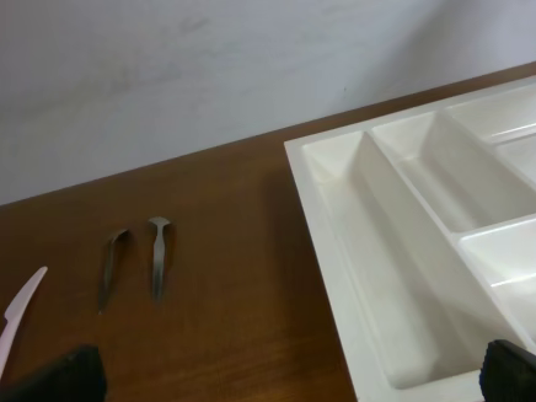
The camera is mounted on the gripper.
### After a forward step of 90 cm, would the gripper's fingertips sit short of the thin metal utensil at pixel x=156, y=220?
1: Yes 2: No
2

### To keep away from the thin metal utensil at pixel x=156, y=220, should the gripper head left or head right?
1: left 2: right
2

